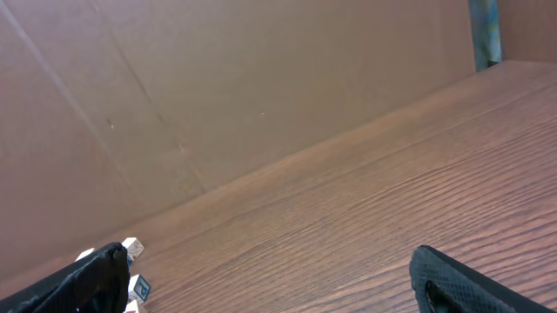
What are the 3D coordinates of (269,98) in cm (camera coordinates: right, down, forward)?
(-1.4, -11.7, 58.3)

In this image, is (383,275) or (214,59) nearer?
(383,275)

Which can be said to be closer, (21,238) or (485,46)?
(485,46)

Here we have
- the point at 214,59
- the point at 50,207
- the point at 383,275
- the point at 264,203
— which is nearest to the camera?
the point at 383,275

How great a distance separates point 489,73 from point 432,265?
66.3 centimetres

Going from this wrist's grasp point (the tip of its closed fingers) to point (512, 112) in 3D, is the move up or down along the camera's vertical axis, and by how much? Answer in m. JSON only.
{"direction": "up", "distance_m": 0.101}

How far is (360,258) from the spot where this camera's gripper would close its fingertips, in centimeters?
25.3

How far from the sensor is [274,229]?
42.6 cm

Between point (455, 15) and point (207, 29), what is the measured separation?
48.8 centimetres

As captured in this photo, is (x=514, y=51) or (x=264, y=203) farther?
(x=514, y=51)

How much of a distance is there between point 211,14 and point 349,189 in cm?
39.5

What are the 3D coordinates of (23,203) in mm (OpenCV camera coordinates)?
(-577, 111, 638)

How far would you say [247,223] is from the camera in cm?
47.3

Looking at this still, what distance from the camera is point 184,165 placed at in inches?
24.55

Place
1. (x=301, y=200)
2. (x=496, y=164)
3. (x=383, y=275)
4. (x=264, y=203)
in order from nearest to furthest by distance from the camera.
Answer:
(x=383, y=275) < (x=496, y=164) < (x=301, y=200) < (x=264, y=203)

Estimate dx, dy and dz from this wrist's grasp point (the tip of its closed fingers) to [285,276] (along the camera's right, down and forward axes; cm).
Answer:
(1.1, 11.1, 24.3)

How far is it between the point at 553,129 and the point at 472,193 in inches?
6.18

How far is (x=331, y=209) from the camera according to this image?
0.41m

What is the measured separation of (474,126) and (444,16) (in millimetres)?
260

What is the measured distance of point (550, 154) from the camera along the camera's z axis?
330 mm

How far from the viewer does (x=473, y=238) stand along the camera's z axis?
10.97 inches

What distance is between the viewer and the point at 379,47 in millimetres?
566

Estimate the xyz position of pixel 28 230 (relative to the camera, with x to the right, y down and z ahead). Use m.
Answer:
(-0.592, 0.181, 0.668)

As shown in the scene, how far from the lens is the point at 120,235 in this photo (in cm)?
64.4

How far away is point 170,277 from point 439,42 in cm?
66.6

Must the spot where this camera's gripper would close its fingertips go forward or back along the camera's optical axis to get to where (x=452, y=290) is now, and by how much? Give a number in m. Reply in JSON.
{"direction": "back", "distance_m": 0.021}

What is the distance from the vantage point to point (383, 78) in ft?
1.94
